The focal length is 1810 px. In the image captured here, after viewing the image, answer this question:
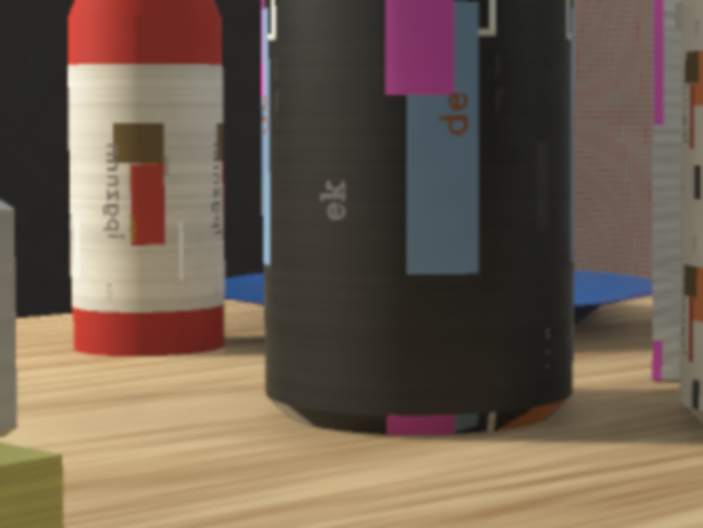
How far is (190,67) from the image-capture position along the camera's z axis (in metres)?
0.604

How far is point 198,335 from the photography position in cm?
61.3

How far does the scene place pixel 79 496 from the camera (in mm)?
386

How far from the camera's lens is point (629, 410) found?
0.489 m

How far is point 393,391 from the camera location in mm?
448

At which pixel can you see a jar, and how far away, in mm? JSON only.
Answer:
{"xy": [417, 144], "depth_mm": 442}
